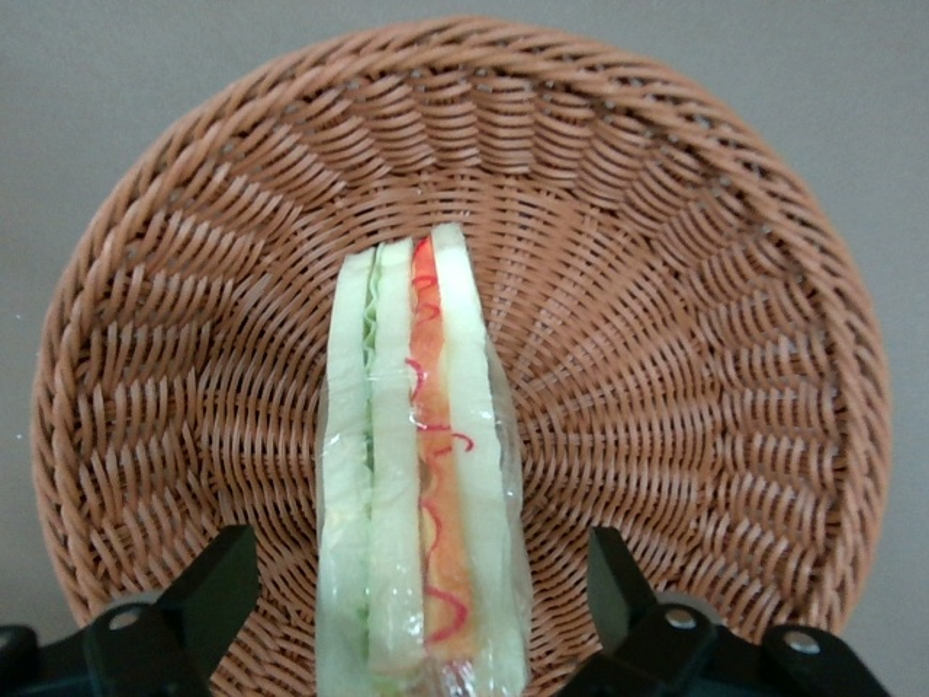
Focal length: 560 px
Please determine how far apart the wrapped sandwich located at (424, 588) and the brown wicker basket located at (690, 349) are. 14.9 centimetres
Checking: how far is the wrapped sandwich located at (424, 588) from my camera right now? 13.0 centimetres
